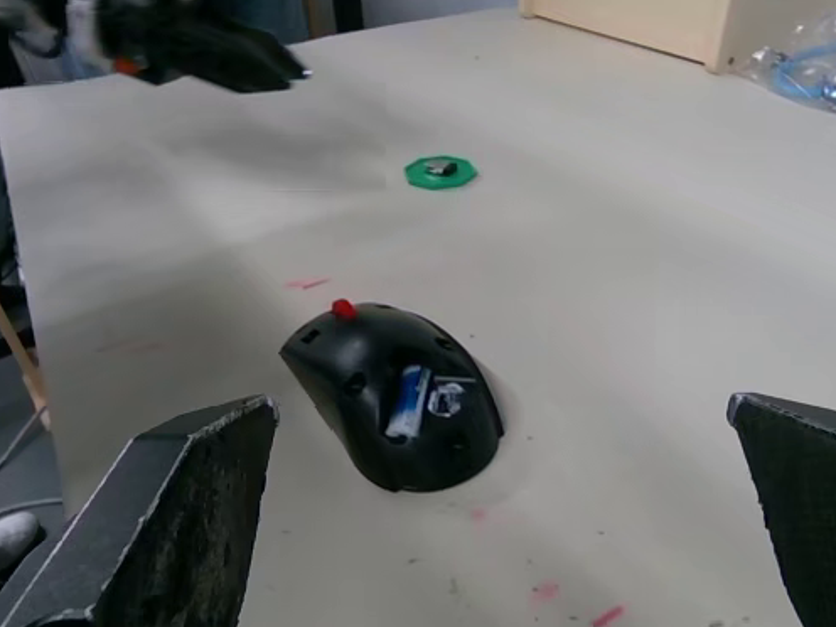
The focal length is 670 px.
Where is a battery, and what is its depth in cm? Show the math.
Pixel: (408, 401)
Edge pixels: (399, 441), (420, 366)
Apparent span = sqrt((420 - 399)**2 + (441 - 366)**2) = 78 px
True span ~ 2.9 cm
Depth = focal length * true span / apparent span = 670 * 2.9 / 78 = 24.9 cm
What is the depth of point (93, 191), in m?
0.461
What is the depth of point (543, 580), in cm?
20.8
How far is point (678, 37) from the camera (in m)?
0.645
